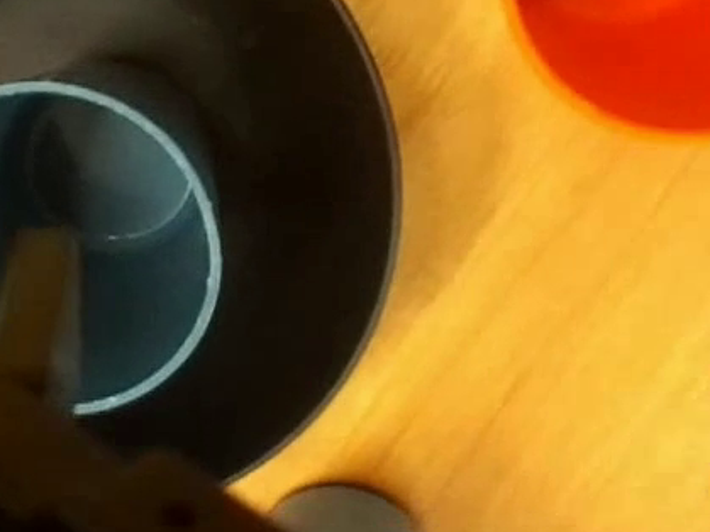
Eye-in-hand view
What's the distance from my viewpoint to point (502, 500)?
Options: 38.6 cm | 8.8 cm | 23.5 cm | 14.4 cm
38.6 cm
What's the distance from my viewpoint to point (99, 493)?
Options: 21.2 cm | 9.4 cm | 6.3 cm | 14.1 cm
9.4 cm
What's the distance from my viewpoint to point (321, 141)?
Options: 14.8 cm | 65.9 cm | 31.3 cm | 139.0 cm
31.3 cm
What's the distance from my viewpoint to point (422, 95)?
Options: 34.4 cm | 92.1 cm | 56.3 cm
34.4 cm
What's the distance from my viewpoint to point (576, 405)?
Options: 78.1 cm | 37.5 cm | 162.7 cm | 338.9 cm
37.5 cm
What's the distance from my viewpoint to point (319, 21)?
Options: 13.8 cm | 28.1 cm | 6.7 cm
28.1 cm
